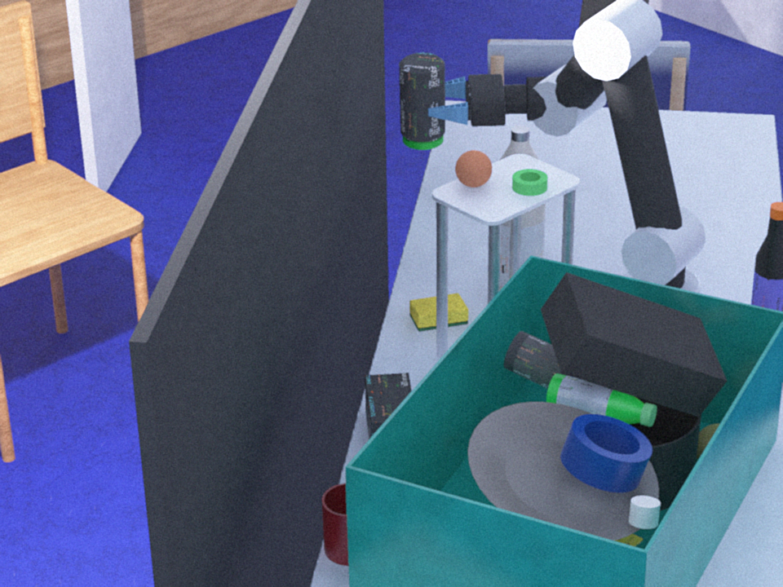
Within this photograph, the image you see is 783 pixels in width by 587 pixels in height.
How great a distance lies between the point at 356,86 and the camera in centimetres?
341.8

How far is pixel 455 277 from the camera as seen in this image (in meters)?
3.153

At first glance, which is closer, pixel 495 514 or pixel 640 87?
pixel 495 514

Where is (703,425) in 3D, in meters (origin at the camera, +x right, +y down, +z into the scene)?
(0.468, 0.199, 2.752)

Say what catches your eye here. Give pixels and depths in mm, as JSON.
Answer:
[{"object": "box", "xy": [632, 345], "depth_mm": 2459}, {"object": "jar", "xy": [421, 97], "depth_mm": 3130}]

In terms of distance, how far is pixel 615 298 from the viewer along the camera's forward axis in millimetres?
2536

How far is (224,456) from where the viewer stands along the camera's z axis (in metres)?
2.458

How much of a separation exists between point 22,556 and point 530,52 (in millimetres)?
1477

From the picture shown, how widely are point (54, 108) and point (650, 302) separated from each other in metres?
3.399

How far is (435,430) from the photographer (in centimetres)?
255.3

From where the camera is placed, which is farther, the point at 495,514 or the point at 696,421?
the point at 696,421

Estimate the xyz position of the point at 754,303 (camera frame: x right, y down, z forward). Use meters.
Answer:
(0.583, 0.016, 2.943)

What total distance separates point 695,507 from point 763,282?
68.2 centimetres

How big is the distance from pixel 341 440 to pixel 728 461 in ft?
3.829

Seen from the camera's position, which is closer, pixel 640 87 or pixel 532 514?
pixel 532 514

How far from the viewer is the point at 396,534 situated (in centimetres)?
232.1

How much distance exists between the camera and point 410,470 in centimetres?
250.0

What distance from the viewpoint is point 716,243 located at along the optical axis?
3.243 meters
